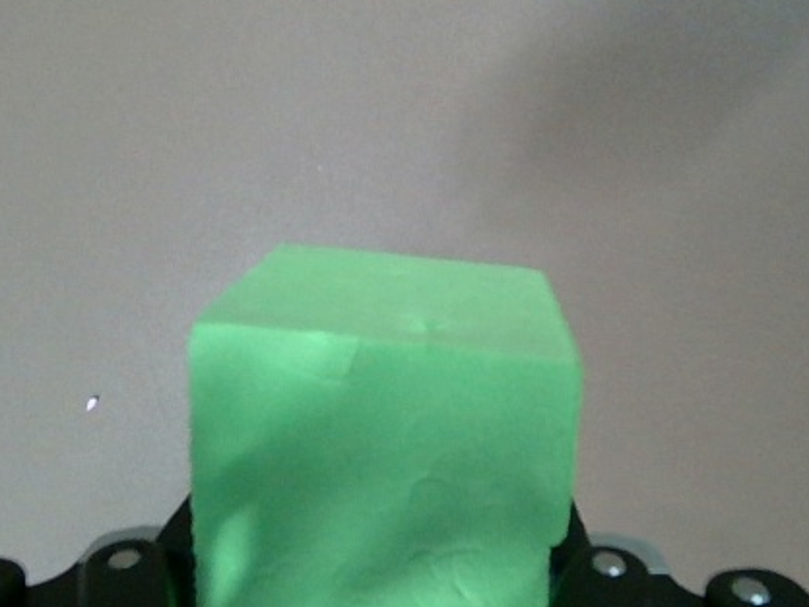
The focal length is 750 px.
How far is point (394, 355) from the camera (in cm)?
11.4
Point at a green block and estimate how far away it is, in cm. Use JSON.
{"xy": [387, 400], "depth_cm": 11.5}
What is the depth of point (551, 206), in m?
0.329
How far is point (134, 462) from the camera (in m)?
0.377
